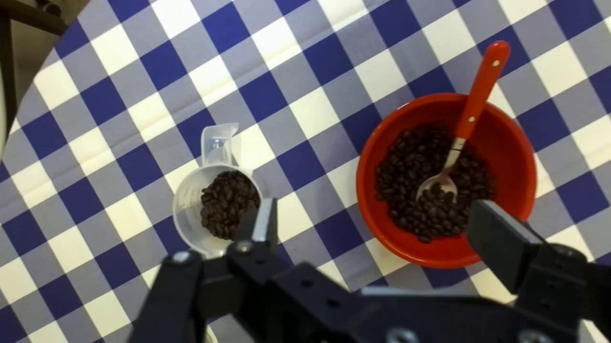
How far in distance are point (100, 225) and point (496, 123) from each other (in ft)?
1.427

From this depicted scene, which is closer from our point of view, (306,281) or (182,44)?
(306,281)

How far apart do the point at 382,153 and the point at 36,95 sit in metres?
0.396

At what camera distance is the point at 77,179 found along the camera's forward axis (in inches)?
15.99

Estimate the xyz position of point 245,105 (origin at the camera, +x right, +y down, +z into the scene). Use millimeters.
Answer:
(-66, -73, 386)

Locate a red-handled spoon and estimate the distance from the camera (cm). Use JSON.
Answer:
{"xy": [482, 85], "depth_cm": 29.6}

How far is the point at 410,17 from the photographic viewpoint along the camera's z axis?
0.368m

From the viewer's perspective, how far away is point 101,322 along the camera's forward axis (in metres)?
0.415

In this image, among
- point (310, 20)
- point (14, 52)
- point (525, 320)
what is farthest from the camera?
point (14, 52)

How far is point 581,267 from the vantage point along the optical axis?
110 millimetres

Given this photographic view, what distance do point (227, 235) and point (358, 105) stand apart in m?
0.197

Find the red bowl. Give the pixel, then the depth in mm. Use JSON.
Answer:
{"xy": [513, 166], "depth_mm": 332}

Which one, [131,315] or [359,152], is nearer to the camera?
[359,152]

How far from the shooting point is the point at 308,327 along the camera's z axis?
0.086m

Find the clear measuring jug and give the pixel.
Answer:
(187,205)

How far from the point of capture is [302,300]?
0.283 ft

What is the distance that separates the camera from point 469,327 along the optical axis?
0.279ft

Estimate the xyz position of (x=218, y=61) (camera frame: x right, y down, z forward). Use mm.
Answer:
(-95, -121, 386)

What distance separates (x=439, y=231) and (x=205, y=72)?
11.92 inches

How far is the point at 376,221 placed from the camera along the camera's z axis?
0.340 metres
